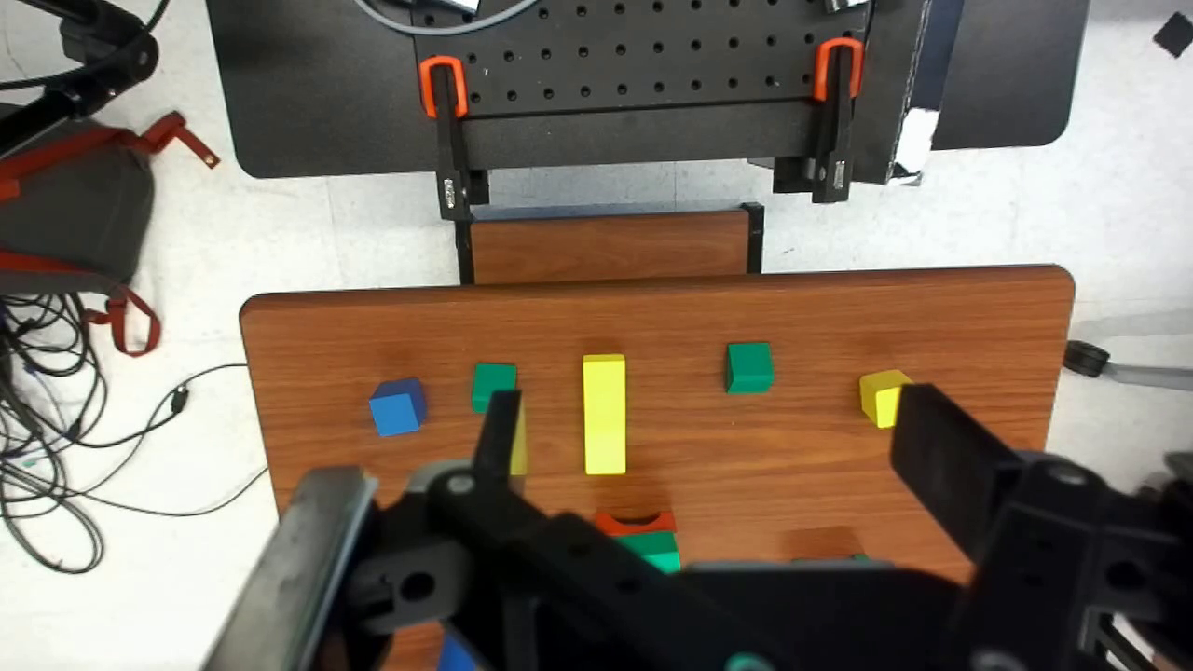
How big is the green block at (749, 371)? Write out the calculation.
Real size ~ 3.6 cm
Edge pixels: (749, 343), (749, 393)
Apparent size = 393 - 343 = 50 px
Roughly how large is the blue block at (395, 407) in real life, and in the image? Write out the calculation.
Real size ~ 3.6 cm
Edge pixels: (372, 412), (425, 401)
Apparent size = sqrt((425 - 372)**2 + (412 - 401)**2) = 54 px
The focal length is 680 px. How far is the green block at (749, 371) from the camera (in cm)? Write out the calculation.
Distance = focal length * real size / apparent size = 680 * 3.6 / 50 = 49.0 cm
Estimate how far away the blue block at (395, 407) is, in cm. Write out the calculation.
Distance = focal length * real size / apparent size = 680 * 3.6 / 54 = 45.3 cm
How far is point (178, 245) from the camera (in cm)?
124.0
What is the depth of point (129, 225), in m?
1.164
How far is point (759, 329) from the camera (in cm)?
49.1
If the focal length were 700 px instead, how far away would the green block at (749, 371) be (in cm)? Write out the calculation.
Distance = focal length * real size / apparent size = 700 * 3.6 / 50 = 50.4 cm
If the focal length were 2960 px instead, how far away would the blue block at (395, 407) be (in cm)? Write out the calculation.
Distance = focal length * real size / apparent size = 2960 * 3.6 / 54 = 197.3 cm
